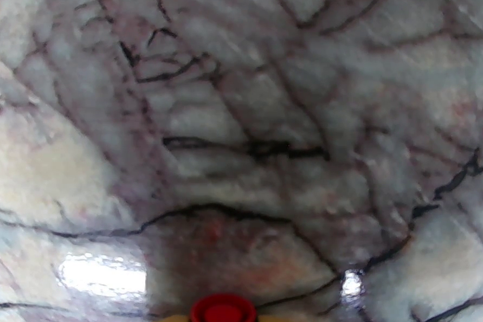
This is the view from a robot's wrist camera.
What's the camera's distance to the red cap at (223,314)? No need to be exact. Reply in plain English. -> About 8 cm.
